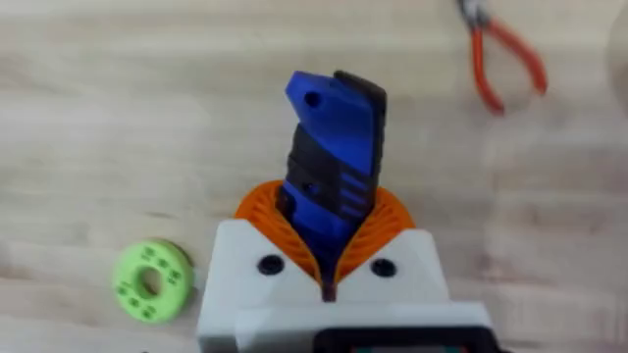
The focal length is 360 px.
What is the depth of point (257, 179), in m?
0.404
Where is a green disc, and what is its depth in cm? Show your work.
Location: (153, 305)
Opposite edges: (134, 317), (171, 243)
Span in the image = sqrt((171 - 134)^2 + (317 - 243)^2) = 83 px
Actual span ≈ 9.3 cm
Depth = focal length * actual span / span in the image = 360 * 9.3 / 83 = 40.3 cm
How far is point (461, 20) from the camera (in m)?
0.366
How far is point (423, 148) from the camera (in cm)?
37.8
